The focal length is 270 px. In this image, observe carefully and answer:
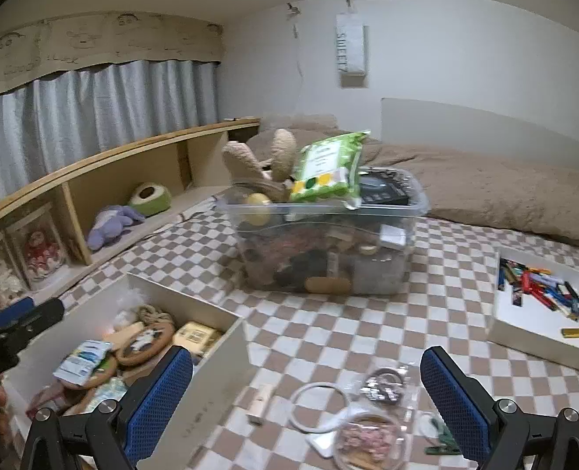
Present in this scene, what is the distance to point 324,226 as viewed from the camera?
0.46 meters

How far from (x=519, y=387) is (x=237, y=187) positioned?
597mm

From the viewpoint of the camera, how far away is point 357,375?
1.084 ft

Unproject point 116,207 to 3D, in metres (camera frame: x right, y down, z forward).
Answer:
(-0.594, -0.113, 0.793)

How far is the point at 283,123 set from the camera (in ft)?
3.76

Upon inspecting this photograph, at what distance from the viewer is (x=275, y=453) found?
0.23 metres

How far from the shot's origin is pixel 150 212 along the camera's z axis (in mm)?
884

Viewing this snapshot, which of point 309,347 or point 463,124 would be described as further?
point 463,124

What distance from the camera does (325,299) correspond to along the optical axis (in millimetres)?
509

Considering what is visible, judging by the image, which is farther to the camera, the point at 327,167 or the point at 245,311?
the point at 245,311

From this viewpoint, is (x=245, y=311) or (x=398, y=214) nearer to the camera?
(x=398, y=214)

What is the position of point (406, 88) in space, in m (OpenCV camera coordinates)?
(0.477, -0.647, 0.958)

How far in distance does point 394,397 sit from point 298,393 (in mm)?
128

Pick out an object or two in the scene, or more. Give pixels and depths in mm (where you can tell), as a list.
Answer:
- full clear bin [327, 250]
- white open box [218, 311]: 335 mm
- small wooden block [260, 403]: 287 mm
- round clear case [369, 444]
- beige blanket [524, 197]: 615 mm
- white ring [321, 407]

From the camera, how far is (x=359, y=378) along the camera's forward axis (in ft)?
1.07

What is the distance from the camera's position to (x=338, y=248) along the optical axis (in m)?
0.48

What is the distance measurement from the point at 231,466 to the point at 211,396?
0.09 meters

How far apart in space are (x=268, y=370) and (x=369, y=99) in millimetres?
1128
